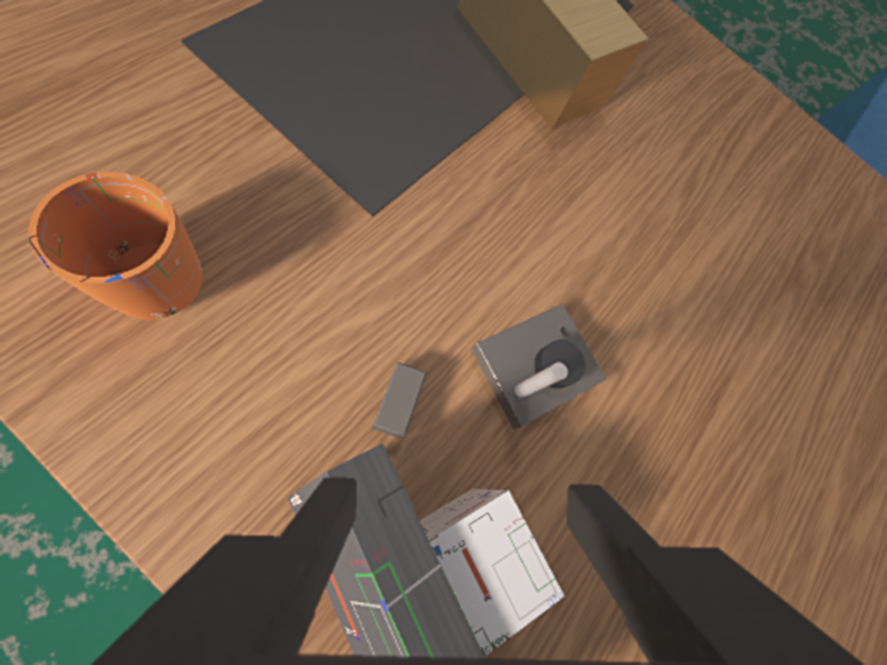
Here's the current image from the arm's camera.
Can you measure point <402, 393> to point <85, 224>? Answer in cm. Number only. 23.0
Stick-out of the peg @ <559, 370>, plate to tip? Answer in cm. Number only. 6.4
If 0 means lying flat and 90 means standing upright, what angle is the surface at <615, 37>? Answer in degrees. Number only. 0
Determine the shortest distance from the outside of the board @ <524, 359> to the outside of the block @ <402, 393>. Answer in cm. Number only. 4.7
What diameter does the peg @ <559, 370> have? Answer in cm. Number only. 1.0
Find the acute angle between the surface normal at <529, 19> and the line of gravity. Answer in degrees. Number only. 90
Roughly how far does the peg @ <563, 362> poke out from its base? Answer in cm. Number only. 1.4
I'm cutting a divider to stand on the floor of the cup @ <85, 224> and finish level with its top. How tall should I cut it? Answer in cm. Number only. 7.0
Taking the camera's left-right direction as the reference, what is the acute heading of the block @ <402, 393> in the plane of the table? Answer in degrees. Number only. 72
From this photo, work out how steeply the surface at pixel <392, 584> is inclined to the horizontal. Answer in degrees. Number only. 19
